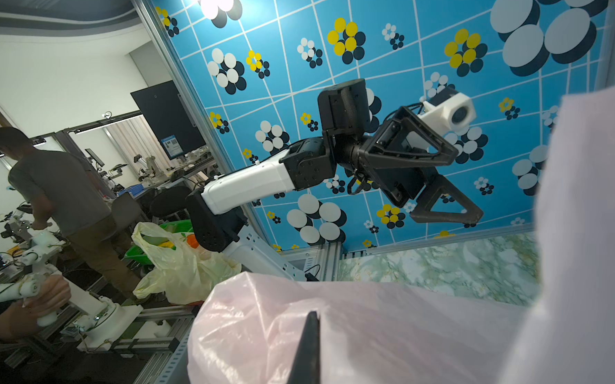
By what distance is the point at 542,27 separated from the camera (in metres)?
0.478

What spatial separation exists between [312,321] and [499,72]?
0.711 meters

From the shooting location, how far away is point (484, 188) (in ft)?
2.185

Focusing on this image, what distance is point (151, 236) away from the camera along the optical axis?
73.5 cm

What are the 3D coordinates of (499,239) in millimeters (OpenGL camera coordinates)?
(539, -126, -625)

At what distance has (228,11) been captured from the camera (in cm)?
59.2

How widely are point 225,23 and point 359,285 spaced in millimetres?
708

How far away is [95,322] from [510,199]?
1372 mm

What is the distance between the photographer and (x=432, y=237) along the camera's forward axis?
77.1 cm

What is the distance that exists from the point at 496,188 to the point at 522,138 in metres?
0.144

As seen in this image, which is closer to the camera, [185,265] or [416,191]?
[416,191]

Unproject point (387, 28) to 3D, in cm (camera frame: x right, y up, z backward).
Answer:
(19.0, 36.3, -53.8)

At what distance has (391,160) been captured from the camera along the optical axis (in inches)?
9.23

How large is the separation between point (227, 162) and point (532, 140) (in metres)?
0.889

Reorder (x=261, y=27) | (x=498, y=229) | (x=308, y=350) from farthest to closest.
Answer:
(x=498, y=229)
(x=261, y=27)
(x=308, y=350)

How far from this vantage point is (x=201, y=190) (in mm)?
431

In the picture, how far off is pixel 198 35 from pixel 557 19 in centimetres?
84.6

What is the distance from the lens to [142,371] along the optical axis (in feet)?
2.324

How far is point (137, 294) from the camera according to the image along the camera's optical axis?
0.686m

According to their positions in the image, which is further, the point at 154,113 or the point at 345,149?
the point at 154,113

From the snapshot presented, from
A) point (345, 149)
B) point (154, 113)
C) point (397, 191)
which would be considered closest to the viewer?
point (397, 191)

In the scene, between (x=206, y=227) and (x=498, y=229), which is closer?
(x=206, y=227)

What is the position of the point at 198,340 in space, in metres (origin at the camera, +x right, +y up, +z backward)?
(-0.054, -0.069, -0.116)
